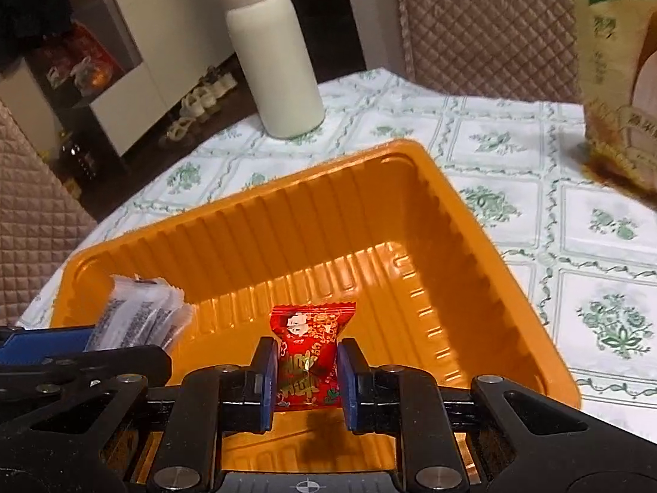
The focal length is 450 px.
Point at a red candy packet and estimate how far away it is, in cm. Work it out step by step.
Location: (309, 331)
Opposite edges: (312, 305), (317, 407)
Size in the image = sqrt((317 - 312)**2 + (407 - 305)**2) = 102 px
True size ~ 3.5 cm
Distance from the camera = focal length * true size / size in the image = 450 * 3.5 / 102 = 15.4 cm
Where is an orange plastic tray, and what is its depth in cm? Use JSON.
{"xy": [375, 229], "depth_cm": 31.1}
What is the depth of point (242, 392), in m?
0.094
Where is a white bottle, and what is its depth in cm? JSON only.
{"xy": [260, 13], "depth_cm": 36.2}
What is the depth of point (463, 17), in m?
0.848
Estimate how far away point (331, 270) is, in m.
0.314
